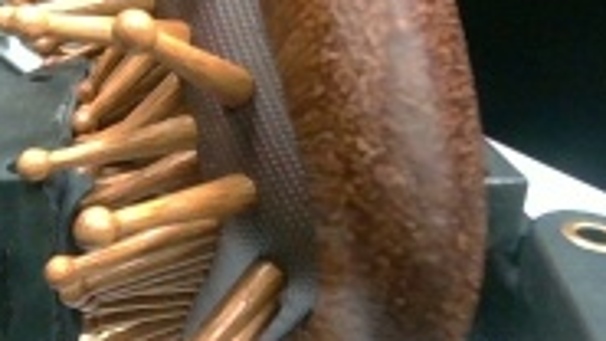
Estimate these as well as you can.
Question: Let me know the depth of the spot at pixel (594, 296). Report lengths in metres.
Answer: 0.074 metres

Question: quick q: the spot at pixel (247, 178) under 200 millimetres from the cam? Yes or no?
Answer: yes

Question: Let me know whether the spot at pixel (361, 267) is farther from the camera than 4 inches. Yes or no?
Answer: no

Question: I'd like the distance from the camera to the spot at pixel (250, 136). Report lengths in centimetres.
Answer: 7.9 centimetres

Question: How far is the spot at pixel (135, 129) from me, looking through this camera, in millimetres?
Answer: 88 millimetres

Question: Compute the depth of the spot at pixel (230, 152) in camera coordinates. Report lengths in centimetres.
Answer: 8.2 centimetres

